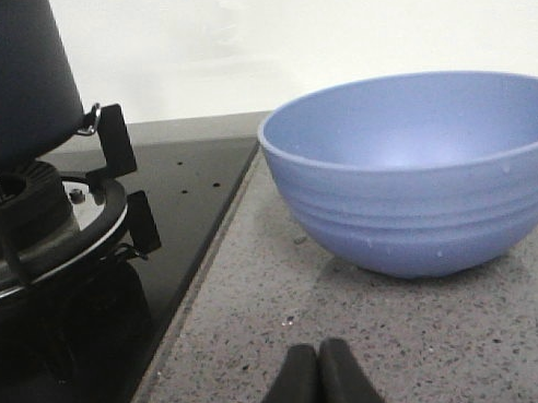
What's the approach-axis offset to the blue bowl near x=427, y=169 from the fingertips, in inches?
roughly 3.4 in
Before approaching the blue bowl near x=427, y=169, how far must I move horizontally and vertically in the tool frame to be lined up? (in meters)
right: 0.038 m / up: 0.026 m
